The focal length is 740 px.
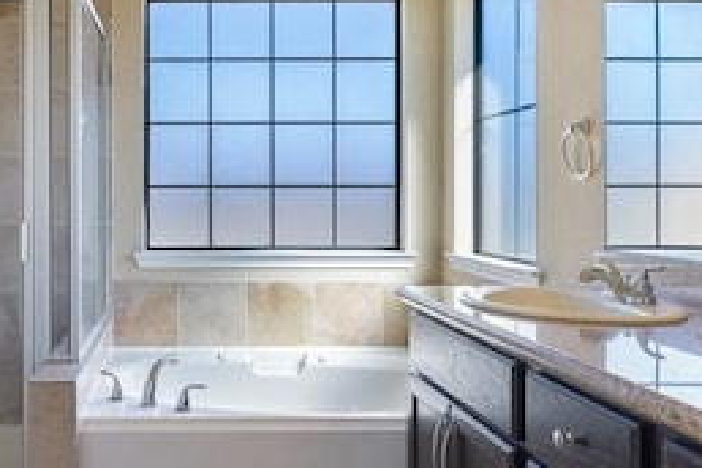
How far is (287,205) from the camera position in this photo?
3.44 metres

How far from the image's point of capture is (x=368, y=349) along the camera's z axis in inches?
131

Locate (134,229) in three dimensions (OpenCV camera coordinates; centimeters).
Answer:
(-97, -2, 315)

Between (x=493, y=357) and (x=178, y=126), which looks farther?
(x=178, y=126)

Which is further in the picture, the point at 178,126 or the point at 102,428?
the point at 178,126

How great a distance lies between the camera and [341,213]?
3475 mm

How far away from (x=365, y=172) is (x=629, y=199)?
1.50 m

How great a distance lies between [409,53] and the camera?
3.39 meters

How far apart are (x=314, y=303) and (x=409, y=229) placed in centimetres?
53

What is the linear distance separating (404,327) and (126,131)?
1.48 meters

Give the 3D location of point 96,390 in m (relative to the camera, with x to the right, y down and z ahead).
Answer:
(-0.86, 0.52, 2.38)

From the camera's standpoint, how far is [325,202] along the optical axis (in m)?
3.46

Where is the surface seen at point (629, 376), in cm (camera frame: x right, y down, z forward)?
(38, 20, 120)

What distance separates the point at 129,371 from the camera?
9.30 ft

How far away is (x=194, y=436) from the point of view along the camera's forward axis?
216 cm

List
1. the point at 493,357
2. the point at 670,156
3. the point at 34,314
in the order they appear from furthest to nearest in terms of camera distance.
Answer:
the point at 34,314
the point at 670,156
the point at 493,357

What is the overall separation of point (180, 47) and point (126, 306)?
46.8 inches

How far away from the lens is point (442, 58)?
3401mm

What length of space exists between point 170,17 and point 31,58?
96cm

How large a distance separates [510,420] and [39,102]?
179 centimetres

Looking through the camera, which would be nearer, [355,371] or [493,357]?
[493,357]

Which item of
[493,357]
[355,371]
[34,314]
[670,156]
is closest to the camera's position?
[493,357]

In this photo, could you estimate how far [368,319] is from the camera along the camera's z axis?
335 cm
